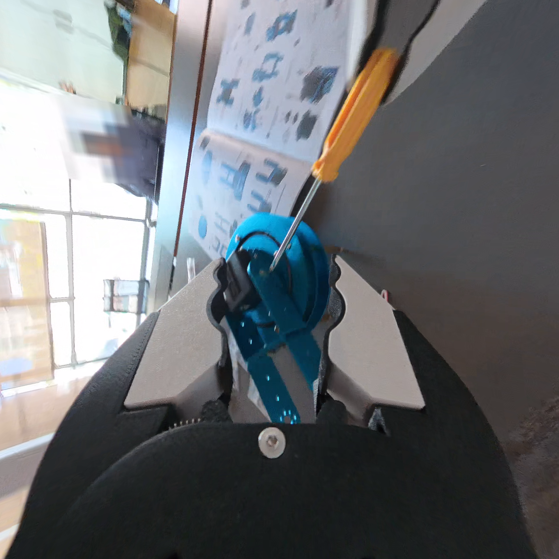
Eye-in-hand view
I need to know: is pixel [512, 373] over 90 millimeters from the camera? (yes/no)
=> Yes
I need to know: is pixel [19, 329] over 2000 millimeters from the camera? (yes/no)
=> Yes
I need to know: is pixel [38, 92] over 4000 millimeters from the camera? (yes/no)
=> No
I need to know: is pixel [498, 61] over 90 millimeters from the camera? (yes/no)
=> Yes
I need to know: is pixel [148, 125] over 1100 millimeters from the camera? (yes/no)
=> Yes
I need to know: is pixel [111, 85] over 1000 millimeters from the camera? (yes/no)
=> Yes
